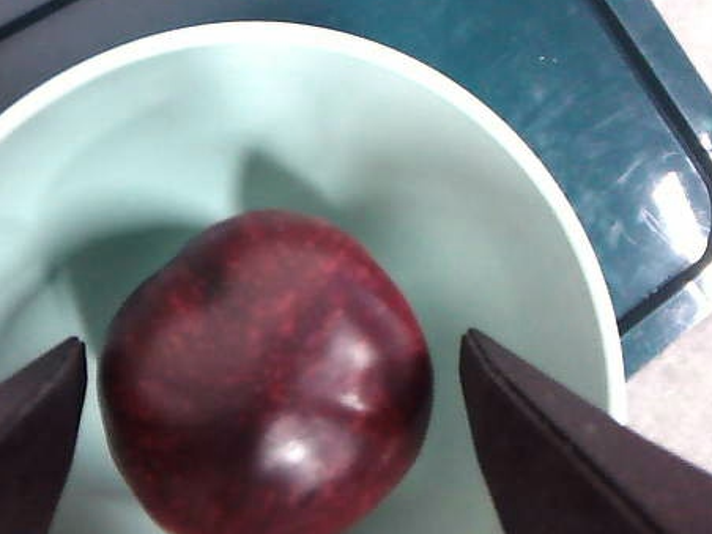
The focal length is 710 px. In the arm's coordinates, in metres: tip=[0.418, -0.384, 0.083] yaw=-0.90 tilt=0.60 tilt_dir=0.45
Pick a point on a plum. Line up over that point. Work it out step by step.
Plum: pixel (265, 380)
Where the gripper would land: (282, 353)
Error right in the image ≈ -0.004 m
Error up in the image ≈ -0.003 m
Image right, in the arm's axes = (cos(yaw), sin(yaw)) = (cos(-0.90), sin(-0.90)) = (0.622, -0.783)
Image up, in the arm's axes = (-sin(yaw), cos(yaw)) = (0.783, 0.622)
Move = error right × image right + error up × image up = -0.004 × (0.622, -0.783) + (-0.003) × (0.783, 0.622) = (-0.005, 0.001) m
Target = tip + move = (0.418, -0.384) + (-0.005, 0.001) = (0.413, -0.383) m
Distance to move = √((-0.005)² + 0.001²) = 0.005 m
Lined up already (within 0.02 m)? 0.005 < 0.02, so yes
